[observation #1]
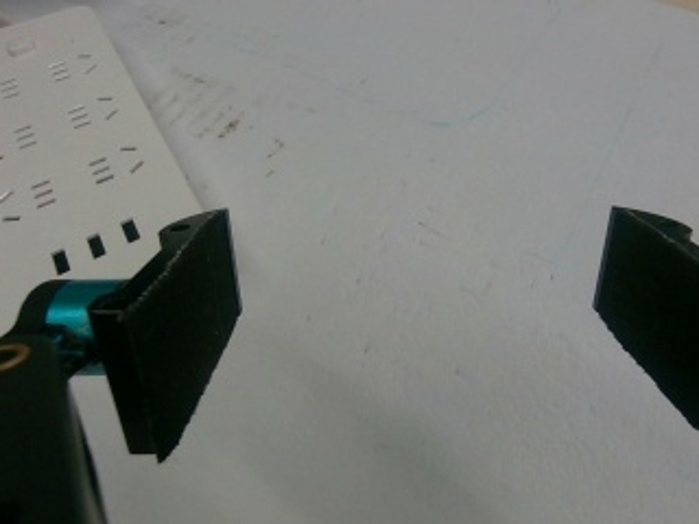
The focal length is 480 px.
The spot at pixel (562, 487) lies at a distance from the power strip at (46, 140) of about 0.268 meters.
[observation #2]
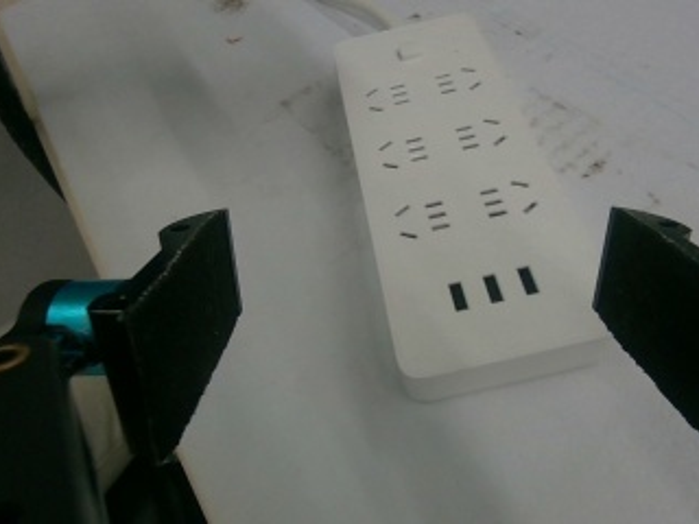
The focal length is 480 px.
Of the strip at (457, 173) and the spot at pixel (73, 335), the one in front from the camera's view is the spot at pixel (73, 335).
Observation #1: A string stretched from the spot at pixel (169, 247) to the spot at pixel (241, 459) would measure 0.117 meters.
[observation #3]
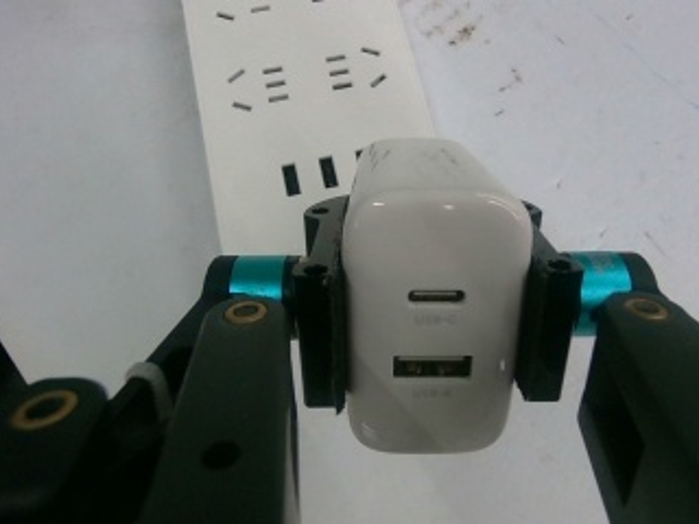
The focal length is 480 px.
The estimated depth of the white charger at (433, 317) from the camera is 0.084 meters.
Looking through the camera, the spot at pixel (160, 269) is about 0.202 meters away.
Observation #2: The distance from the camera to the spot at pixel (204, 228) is 0.097 meters.
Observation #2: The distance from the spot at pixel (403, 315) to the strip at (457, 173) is 0.076 meters.
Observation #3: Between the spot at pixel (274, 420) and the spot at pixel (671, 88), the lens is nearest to the spot at pixel (274, 420).
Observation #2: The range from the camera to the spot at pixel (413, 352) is 0.177 meters.
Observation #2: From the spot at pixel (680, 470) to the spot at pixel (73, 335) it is 0.196 meters.
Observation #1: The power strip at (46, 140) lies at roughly 0.233 meters from the camera.
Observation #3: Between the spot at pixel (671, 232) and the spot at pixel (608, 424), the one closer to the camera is the spot at pixel (608, 424).
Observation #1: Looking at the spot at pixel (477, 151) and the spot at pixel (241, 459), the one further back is the spot at pixel (477, 151).
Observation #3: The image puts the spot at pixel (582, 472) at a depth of 0.178 meters.
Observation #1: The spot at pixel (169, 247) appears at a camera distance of 0.089 meters.
